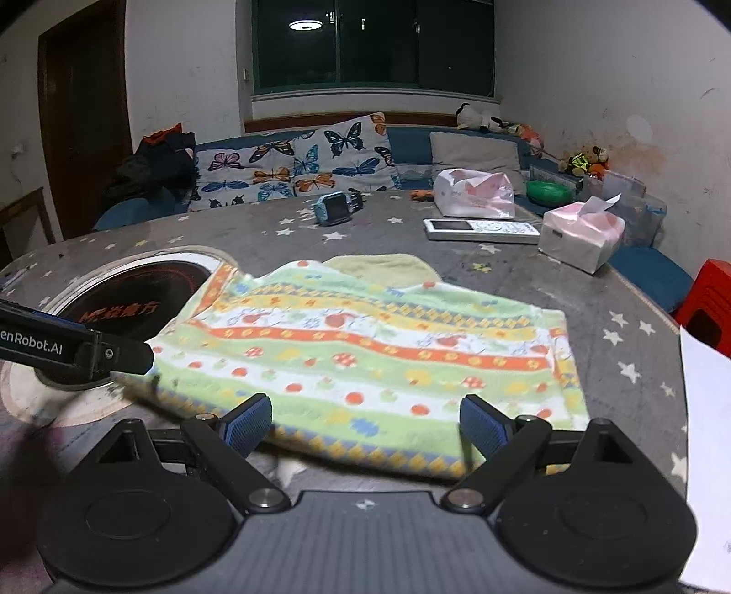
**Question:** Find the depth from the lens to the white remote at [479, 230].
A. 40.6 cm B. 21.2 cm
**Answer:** A

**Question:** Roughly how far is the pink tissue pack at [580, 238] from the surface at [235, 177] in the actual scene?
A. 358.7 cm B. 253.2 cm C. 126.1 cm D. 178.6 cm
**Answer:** D

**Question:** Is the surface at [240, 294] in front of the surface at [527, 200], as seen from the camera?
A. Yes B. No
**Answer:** A

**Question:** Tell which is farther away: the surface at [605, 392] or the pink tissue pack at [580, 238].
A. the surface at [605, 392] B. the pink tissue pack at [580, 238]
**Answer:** B

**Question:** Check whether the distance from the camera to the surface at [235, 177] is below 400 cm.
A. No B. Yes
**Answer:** B

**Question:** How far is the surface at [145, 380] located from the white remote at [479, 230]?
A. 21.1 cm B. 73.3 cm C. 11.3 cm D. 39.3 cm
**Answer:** D

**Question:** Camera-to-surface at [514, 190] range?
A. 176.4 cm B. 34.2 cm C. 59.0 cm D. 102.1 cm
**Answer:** A

